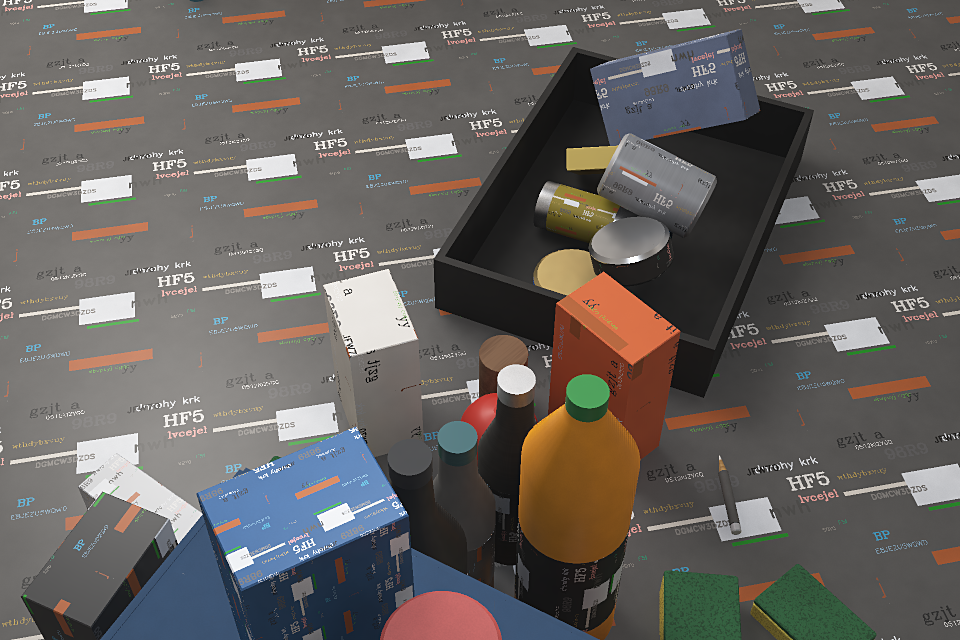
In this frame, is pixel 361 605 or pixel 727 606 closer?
pixel 361 605

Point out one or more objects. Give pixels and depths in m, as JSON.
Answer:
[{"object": "box", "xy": [98, 569], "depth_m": 0.909}]

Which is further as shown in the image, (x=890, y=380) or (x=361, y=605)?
(x=890, y=380)

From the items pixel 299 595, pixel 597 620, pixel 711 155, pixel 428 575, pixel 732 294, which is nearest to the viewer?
pixel 299 595

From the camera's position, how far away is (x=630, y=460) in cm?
89.0

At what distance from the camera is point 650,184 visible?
1286 mm

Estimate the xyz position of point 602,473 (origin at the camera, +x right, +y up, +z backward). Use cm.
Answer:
(8.7, -10.9, -87.2)

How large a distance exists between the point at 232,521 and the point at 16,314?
0.809m

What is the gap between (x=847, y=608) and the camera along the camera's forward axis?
105.5cm

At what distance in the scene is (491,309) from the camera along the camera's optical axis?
50.48 inches

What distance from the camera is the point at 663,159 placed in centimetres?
129.3

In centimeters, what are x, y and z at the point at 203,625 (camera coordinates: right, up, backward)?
(-16.9, -18.7, -75.2)

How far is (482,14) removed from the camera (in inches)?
66.19

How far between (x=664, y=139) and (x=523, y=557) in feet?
2.274

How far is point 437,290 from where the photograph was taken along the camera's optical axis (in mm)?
1297

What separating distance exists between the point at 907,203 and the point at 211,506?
1.063m

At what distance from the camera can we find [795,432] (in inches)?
47.71

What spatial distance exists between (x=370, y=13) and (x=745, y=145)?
1.804ft
